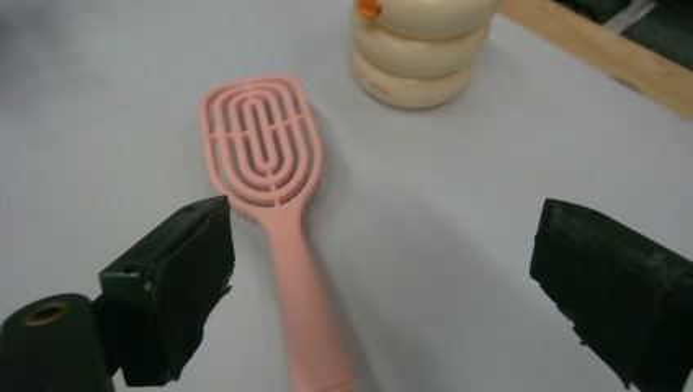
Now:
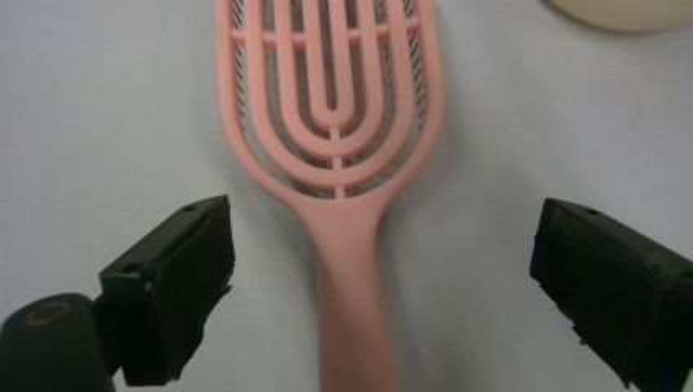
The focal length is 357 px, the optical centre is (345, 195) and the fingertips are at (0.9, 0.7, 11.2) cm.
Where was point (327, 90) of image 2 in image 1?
[262, 153]
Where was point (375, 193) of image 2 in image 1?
[296, 200]
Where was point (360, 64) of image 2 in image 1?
[278, 140]
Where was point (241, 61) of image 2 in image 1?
[216, 148]
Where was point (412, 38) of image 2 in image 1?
[301, 124]
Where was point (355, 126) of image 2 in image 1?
[279, 168]
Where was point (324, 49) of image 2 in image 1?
[258, 136]
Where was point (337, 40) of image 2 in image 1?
[264, 131]
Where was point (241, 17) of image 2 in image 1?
[214, 129]
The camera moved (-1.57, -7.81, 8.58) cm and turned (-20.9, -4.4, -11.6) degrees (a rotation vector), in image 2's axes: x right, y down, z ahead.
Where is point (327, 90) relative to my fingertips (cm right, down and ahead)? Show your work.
In image 1: (262, 153)
Lens distortion: small
Corrected for the turn = (262, 153) rotated by (20.9, 4.4, 11.6) degrees = (307, -5)
Shift in y = -5 - 90 = -95 px
Pixels from centre = -5 - 195 = -200 px
Depth = (focal length * move down - pixels from centre * move ahead) / shift = (357 * (-7.81) - (-200) * 8.58) / (-95) = (-2788.17 - (-1716)) / (-95) = -1072.17 / (-95) = 11.3 cm
Right of the camera = (x - centre x) * depth / focal length = (327 - 345) * 11.3 / 357 = -0.6 cm
Down from the camera = (y - centre y) * depth / focal length = (90 - 195) * 11.3 / 357 = -3.3 cm
From the fingertips = (right, down, depth) - fingertips = (-0.6, -3.3, 11.3) - (0.9, 0.7, 11.2) = (-1.5, -4.0, 0.1) cm
Would the fingertips close on that exact spot? no
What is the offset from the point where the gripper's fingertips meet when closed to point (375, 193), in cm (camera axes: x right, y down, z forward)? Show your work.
In image 1: (296, 200)
Lens distortion: small
Corrected for the turn = (296, 200) rotated by (20.9, 4.4, 11.6) degrees = (335, 58)
Shift in y = 58 - 193 = -135 px
Pixels from centre = 58 - 195 = -137 px
Depth = (focal length * move down - pixels from centre * move ahead) / shift = (357 * (-7.81) - (-137) * 8.58) / (-135) = (-2788.17 - (-1175.46)) / (-135) = -1612.71 / (-135) = 11.9 cm
Right of the camera = (x - centre x) * depth / focal length = (375 - 345) * 11.9 / 357 = 1.0 cm
Down from the camera = (y - centre y) * depth / focal length = (193 - 195) * 11.9 / 357 = -0.1 cm
From the fingertips = (right, down, depth) - fingertips = (1.0, -0.1, 11.9) - (0.9, 0.7, 11.2) = (0.1, -0.8, 0.7) cm
Would the fingertips close on that exact spot? maybe
